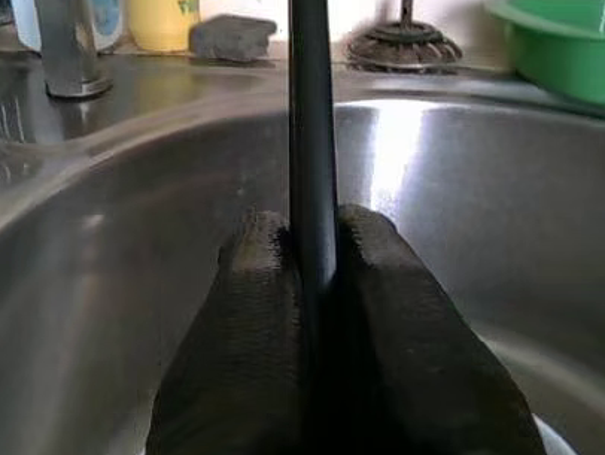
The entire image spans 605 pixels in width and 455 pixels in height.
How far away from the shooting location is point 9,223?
22.8 cm

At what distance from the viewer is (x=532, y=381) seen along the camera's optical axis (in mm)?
344

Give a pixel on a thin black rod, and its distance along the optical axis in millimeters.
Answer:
(309, 36), 97 millimeters

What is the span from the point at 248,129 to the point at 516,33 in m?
0.162

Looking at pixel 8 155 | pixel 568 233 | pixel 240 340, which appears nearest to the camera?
pixel 240 340

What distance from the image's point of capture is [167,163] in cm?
29.9

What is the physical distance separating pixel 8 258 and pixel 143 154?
9.1cm

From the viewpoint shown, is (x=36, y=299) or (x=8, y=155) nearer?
(x=36, y=299)

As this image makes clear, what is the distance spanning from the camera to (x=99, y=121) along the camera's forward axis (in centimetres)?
31.0

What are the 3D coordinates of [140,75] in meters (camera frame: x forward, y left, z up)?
(0.364, 0.100, 0.094)

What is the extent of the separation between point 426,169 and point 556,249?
0.080 metres

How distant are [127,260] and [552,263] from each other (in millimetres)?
224

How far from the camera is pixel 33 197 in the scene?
244 mm

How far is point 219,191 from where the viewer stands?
31.6cm

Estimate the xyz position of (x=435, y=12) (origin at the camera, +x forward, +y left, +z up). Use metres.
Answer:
(0.411, -0.091, 0.146)

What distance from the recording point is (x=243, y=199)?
32.2 centimetres

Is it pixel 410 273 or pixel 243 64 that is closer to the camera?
pixel 410 273

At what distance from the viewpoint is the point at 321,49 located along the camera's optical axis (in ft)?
0.319
